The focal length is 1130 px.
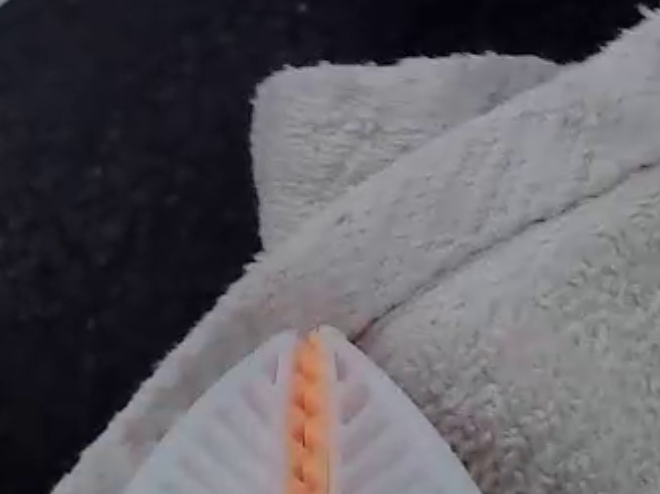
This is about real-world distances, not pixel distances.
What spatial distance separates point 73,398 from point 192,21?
4.38 inches

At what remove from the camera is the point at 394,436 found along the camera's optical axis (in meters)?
0.12

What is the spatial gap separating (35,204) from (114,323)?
0.06 metres

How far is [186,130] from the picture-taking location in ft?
0.88

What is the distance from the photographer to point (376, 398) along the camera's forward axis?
0.413 feet

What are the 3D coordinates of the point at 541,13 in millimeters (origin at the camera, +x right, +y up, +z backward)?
(44, 48, -224)

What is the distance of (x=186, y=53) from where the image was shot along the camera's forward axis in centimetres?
28.6

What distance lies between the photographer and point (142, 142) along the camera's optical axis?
0.27 meters

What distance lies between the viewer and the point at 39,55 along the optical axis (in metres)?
0.33

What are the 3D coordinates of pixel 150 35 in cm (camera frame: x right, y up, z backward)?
(-4.9, 5.8, -30.2)

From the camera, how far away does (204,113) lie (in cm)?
26.6

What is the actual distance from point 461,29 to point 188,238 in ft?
0.24

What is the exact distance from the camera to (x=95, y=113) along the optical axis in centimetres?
29.4

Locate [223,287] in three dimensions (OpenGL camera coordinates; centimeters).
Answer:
(-2.2, -0.8, -22.9)

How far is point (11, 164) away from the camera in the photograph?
11.99 inches

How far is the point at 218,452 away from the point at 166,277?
0.12 metres
